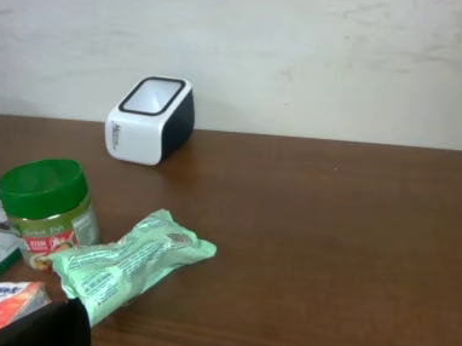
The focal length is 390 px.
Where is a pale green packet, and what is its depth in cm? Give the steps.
Location: (107, 272)
Endpoints: (67, 293), (181, 227)
Size in pixels = sqrt((181 - 67)^2 + (293 - 227)^2) = 132 px
True size: about 10.2 cm
Depth = focal length * true size / size in pixels = 390 * 10.2 / 132 = 30.1 cm
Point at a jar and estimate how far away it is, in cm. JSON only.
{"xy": [41, 188], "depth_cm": 31.5}
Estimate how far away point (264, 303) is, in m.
0.325
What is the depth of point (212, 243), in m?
0.393
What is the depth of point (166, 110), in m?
0.530
